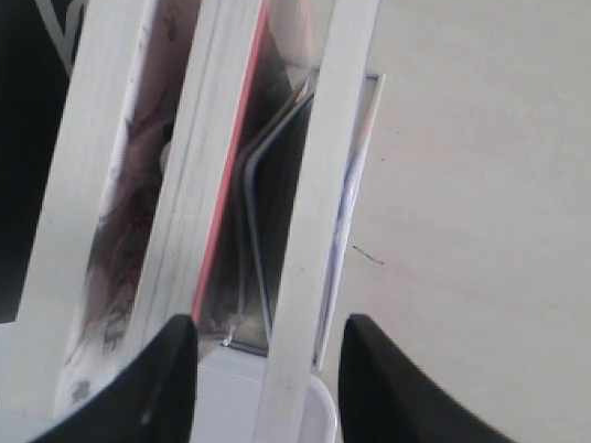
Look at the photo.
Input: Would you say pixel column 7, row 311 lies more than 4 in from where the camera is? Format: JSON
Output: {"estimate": true}
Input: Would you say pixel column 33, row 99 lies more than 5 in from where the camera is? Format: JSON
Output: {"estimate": true}
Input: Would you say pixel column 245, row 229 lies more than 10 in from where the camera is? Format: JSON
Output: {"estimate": false}
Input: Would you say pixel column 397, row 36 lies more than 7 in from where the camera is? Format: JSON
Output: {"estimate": true}
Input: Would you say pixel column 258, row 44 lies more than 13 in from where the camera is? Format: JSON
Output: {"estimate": false}
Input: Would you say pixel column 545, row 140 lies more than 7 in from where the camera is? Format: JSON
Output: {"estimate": true}
